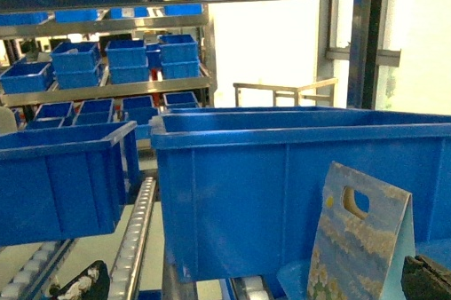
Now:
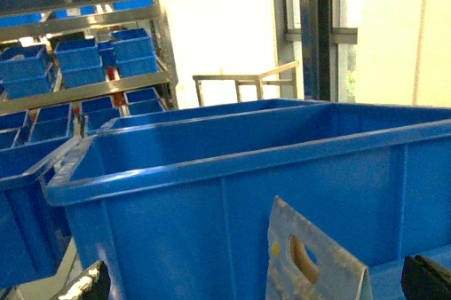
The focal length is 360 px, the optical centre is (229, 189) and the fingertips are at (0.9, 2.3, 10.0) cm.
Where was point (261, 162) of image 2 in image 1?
[320, 136]
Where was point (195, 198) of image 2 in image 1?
[263, 159]
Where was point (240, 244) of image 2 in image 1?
[293, 207]
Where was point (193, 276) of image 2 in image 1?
[252, 228]
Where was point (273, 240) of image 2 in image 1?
[328, 195]
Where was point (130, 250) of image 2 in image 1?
[206, 196]
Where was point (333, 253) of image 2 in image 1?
[383, 190]
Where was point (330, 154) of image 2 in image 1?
[379, 137]
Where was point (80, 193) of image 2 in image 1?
[176, 142]
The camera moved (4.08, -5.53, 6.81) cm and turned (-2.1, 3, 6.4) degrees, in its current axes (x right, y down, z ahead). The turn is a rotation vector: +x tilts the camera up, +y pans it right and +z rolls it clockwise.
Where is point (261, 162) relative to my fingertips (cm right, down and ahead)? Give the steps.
In image 1: (320, 136)
Lens distortion: small
Without the rotation = (320, 136) rotated by (2.1, -3, -6.4) degrees = (294, 114)
Shift in y = 114 - 162 = -48 px
Pixels from centre = 114 - 189 = -75 px
Depth = (focal length * move down - pixels from centre * move ahead) / shift = (360 * (-5.53) - (-75) * 6.81) / (-48) = (-1990.8 - (-510.75)) / (-48) = -1480.05 / (-48) = 30.8 cm
Right of the camera = (x - centre x) * depth / focal length = (261 - 229) * 30.8 / 360 = 2.7 cm
Down from the camera = (y - centre y) * depth / focal length = (162 - 189) * 30.8 / 360 = -2.3 cm
Offset = (right, down, depth) - fingertips = (2.7, -2.3, 30.8) - (0.9, 2.3, 10.0) = (1.8, -4.6, 20.8) cm
Between the fingers? no
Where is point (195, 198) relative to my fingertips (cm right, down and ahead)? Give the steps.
In image 1: (263, 159)
Lens distortion: small
Without the rotation = (263, 159) rotated by (2.1, -3, -6.4) degrees = (240, 143)
Shift in y = 143 - 198 = -55 px
Pixels from centre = 143 - 189 = -46 px
Depth = (focal length * move down - pixels from centre * move ahead) / shift = (360 * (-5.53) - (-46) * 6.81) / (-55) = (-1990.8 - (-313.26)) / (-55) = -1677.54 / (-55) = 30.5 cm
Right of the camera = (x - centre x) * depth / focal length = (195 - 229) * 30.5 / 360 = -2.9 cm
Down from the camera = (y - centre y) * depth / focal length = (198 - 189) * 30.5 / 360 = 0.8 cm
Offset = (right, down, depth) - fingertips = (-2.9, 0.8, 30.5) - (0.9, 2.3, 10.0) = (-3.8, -1.5, 20.5) cm
Between the fingers? no
